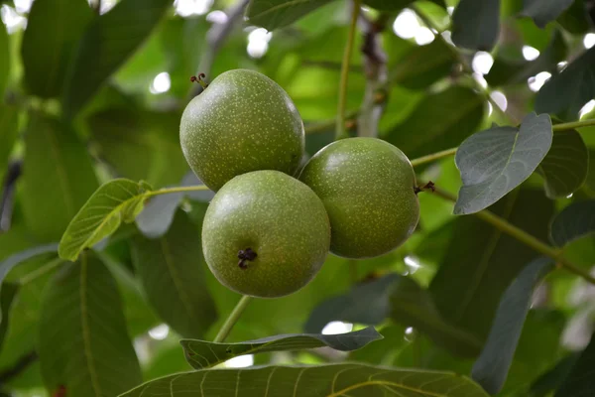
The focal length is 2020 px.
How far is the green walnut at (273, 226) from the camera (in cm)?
73.9
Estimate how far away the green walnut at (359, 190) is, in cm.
76.5
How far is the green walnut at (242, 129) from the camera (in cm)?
76.7
